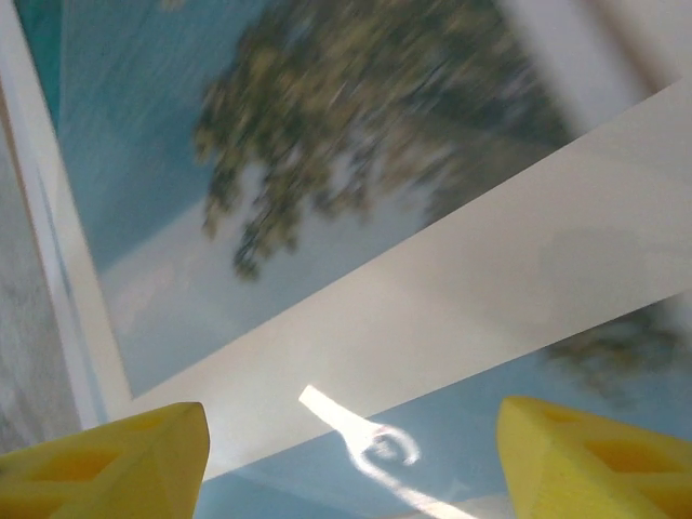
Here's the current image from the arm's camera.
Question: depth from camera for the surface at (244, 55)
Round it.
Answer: About 7 inches

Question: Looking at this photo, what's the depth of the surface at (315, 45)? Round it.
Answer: About 7 inches

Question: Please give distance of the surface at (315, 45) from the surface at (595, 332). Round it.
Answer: About 6 inches

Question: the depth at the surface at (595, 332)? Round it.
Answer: About 5 inches

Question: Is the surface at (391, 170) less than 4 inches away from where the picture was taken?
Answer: No

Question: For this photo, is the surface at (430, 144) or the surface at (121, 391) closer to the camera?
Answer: The surface at (430, 144)

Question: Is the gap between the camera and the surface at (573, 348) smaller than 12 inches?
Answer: Yes

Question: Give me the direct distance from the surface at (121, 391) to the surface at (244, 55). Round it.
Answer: About 7 inches

